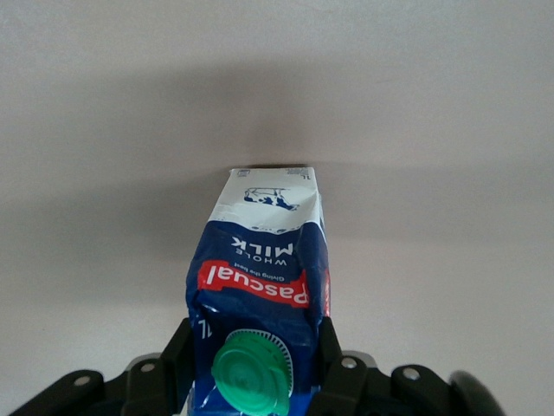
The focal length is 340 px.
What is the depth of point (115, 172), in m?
0.321
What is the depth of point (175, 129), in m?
0.299
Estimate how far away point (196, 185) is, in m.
0.324
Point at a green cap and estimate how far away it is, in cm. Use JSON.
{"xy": [251, 370], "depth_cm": 13.2}
